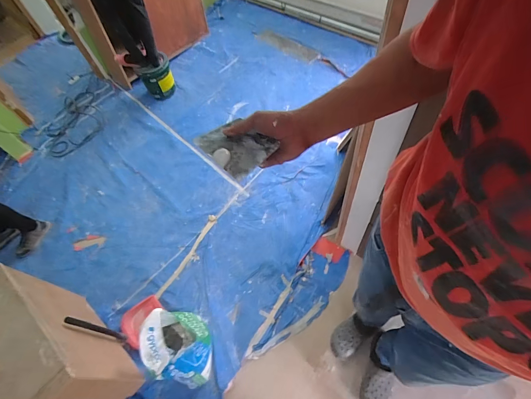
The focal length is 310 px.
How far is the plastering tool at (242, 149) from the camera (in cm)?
49.8
